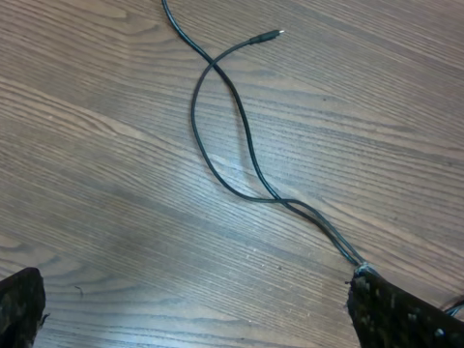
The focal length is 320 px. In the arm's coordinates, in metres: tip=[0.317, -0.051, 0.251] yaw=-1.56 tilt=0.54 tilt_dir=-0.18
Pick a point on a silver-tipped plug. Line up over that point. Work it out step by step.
Silver-tipped plug: pixel (269, 36)
Spot straight below the gripper: (172, 220)
Error right in the image ≈ 0.111 m
Error up in the image ≈ 0.216 m
Image right, in the arm's axes = (cos(yaw), sin(yaw)) = (cos(-1.56), sin(-1.56)) = (0.011, -1.000)
Image up, in the arm's axes = (-sin(yaw), cos(yaw)) = (1.000, 0.011)
Move = error right × image right + error up × image up = 0.111 × (0.011, -1.000) + 0.216 × (1.000, 0.011) = (0.217, -0.109) m
Goal = tip + move = (0.317, -0.051) + (0.217, -0.109) = (0.534, -0.160) m
Distance to move = √(0.217² + (-0.109)²) = 0.243 m
Already lined up (within 0.02 m)? 0.243 ≥ 0.02, so no
